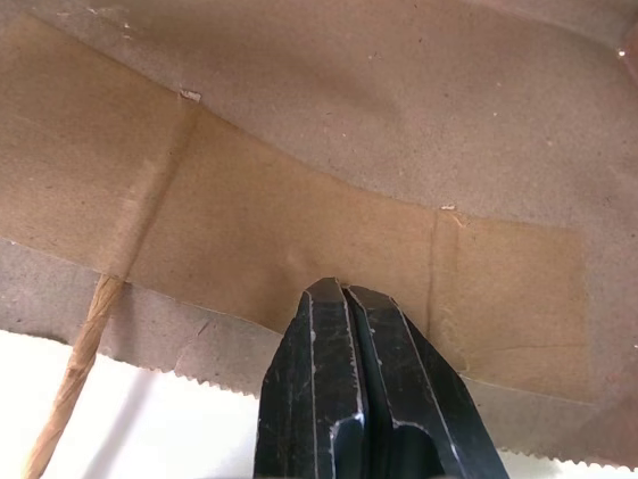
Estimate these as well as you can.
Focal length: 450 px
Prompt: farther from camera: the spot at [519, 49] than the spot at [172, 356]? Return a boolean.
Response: True

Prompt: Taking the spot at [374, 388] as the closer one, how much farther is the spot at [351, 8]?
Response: 6.7 cm

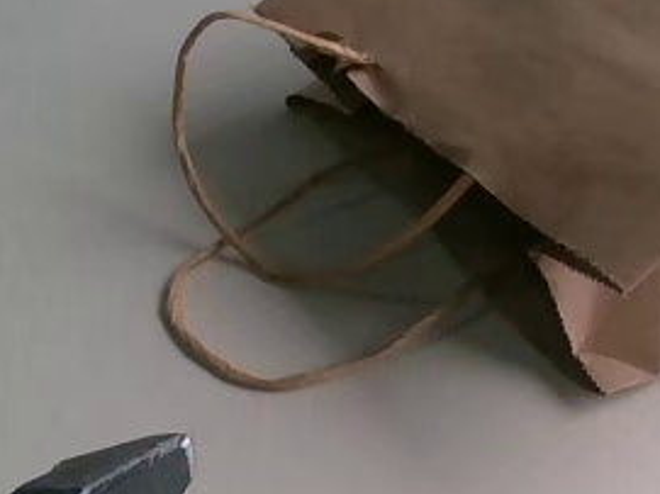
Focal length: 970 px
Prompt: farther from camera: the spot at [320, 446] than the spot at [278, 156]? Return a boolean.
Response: False

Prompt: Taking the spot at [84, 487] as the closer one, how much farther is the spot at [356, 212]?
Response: 26.4 cm

